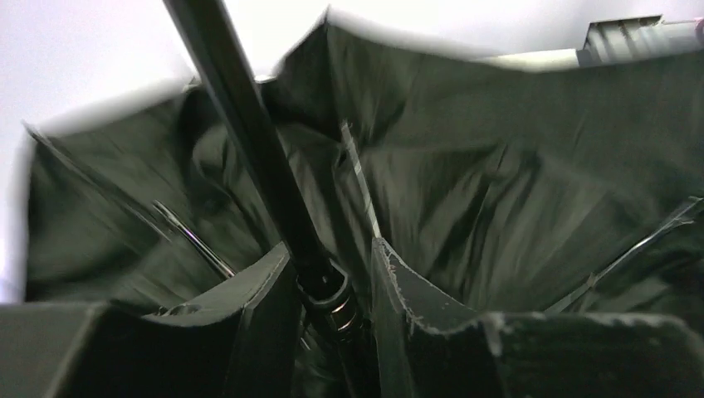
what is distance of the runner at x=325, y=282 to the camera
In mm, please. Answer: 112mm.
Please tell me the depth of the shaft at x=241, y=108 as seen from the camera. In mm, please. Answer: 78mm.
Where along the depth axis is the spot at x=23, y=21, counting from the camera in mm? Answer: 457mm.
